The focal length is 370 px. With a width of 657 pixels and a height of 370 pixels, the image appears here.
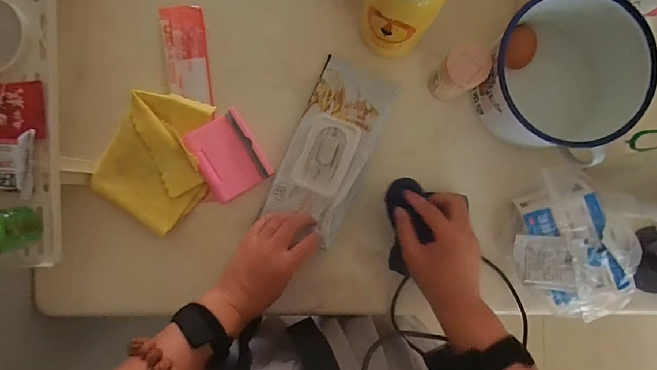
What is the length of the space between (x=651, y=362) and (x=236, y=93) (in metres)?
2.105

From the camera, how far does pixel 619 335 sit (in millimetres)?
1738

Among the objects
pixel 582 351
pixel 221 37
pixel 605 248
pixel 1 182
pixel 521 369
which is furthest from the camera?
pixel 582 351

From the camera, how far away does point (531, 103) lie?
1.831ft

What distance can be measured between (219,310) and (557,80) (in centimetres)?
52.9

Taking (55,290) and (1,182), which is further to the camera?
(55,290)

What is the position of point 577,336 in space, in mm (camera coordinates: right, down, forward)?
(1304, 791, 1924)

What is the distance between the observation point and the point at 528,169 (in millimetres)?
466

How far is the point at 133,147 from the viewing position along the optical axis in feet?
1.540

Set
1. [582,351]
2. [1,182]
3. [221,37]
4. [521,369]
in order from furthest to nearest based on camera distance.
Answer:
[582,351], [221,37], [1,182], [521,369]

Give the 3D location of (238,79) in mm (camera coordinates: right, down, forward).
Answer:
(-120, -141, 491)

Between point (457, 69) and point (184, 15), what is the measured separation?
1.153 feet

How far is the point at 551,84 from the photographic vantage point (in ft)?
1.715

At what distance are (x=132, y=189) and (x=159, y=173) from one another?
0.040 metres

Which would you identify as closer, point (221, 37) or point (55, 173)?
point (55, 173)

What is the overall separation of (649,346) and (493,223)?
5.773 ft

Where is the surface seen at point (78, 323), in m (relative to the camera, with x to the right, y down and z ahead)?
(-0.383, 0.212, 0.565)

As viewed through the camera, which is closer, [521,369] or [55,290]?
[521,369]

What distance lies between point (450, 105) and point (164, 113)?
0.372 metres

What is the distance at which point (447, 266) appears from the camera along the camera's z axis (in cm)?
37.4

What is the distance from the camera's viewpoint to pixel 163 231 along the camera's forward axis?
0.474 meters

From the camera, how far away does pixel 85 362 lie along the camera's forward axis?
57.4cm

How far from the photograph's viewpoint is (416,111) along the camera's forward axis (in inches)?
19.39
